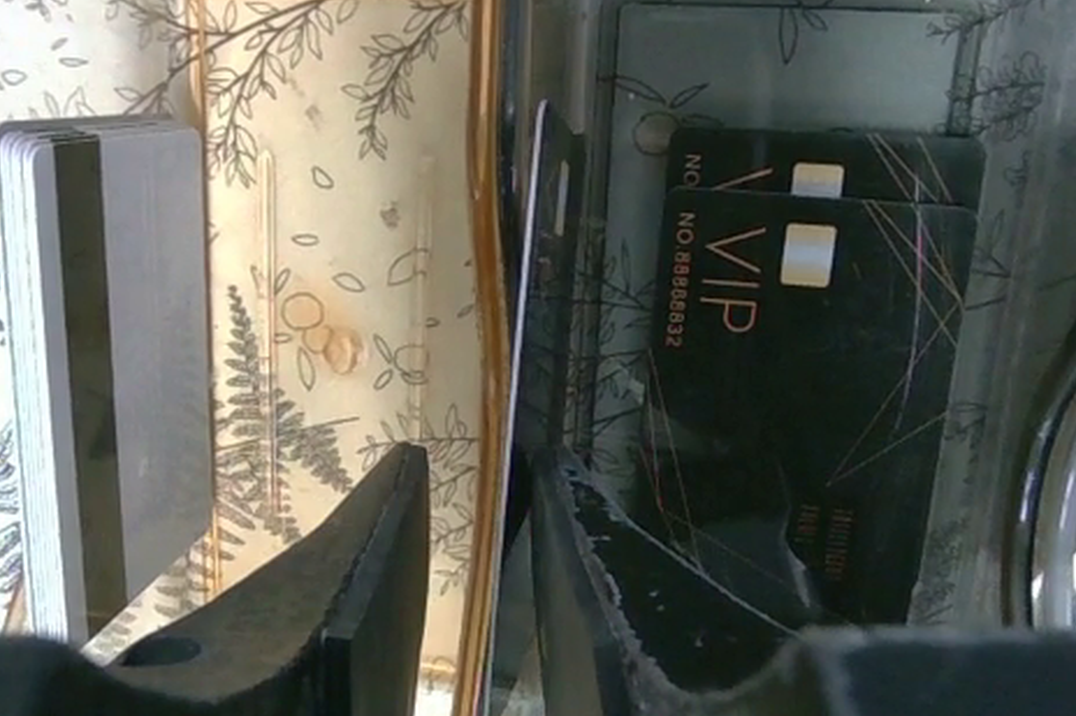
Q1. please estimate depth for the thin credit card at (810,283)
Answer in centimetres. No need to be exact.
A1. The thin credit card at (810,283) is at a depth of 18 centimetres.

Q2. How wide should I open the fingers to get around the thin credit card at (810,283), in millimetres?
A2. The thin credit card at (810,283) has a width of 53 millimetres.

